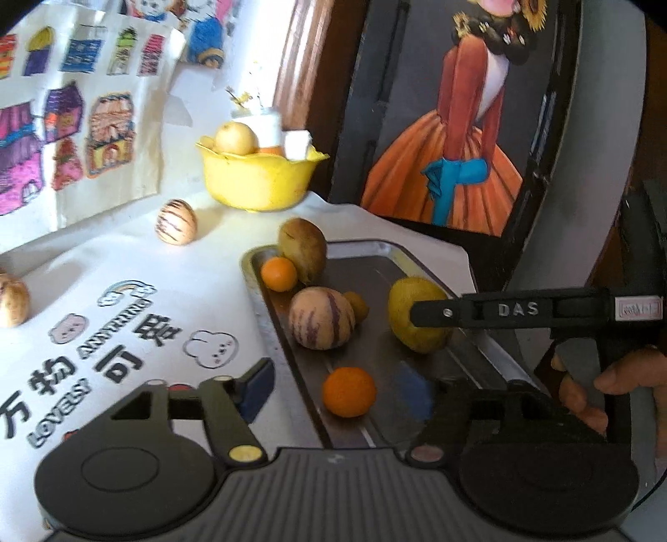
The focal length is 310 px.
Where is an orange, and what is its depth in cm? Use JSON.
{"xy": [349, 392], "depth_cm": 18.0}
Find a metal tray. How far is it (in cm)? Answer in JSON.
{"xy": [374, 253], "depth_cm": 39.2}
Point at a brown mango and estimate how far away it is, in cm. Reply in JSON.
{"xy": [302, 248], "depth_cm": 30.1}
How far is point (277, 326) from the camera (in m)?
0.245
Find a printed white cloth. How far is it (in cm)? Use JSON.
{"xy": [125, 317], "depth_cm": 21.7}
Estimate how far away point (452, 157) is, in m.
0.829
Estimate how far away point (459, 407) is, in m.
0.079
